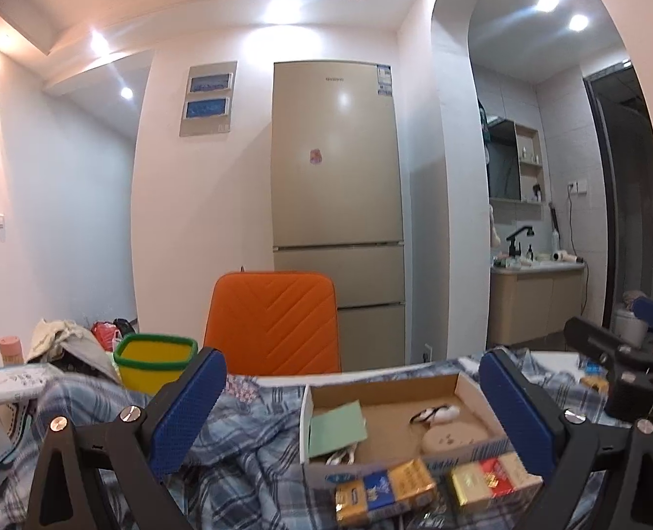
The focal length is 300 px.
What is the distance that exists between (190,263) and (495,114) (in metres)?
2.274

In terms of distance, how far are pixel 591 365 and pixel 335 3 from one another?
2.130m

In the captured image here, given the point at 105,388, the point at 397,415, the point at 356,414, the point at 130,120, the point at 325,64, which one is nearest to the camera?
the point at 105,388

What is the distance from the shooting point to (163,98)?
4.971 feet

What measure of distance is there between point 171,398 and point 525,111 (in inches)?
104.07

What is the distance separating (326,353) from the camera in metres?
0.687

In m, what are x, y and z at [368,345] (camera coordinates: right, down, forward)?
(0.171, 0.333, 1.209)

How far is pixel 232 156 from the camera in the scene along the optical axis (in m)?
1.597

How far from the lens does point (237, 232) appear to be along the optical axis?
1635 mm

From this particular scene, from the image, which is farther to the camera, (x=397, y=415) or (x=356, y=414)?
(x=397, y=415)

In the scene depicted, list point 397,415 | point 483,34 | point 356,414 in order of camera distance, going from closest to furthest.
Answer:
point 356,414 → point 397,415 → point 483,34

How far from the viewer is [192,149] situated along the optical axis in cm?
156.8

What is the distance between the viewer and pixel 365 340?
3.955 ft

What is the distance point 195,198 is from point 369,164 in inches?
40.27

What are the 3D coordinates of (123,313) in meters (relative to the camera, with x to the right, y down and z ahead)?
(-2.388, 0.559, 2.925)

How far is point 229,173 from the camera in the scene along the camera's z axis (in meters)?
1.604

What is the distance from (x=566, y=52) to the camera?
119.1 centimetres

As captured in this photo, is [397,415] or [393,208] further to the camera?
[393,208]

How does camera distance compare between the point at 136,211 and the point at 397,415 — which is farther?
the point at 136,211

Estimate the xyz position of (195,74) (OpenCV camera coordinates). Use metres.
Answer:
(-0.871, -1.211, 1.519)

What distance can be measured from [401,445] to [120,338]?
9.013 feet

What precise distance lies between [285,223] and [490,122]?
1611mm

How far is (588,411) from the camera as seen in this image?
251 millimetres
